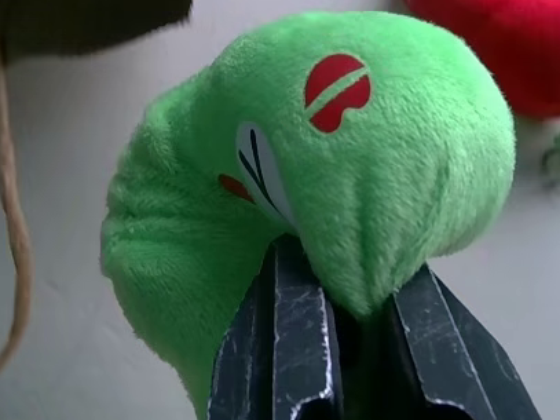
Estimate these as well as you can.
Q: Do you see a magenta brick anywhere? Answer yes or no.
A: no
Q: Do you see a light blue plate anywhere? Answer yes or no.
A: no
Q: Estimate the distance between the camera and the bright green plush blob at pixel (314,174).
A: That's 0.078 m.
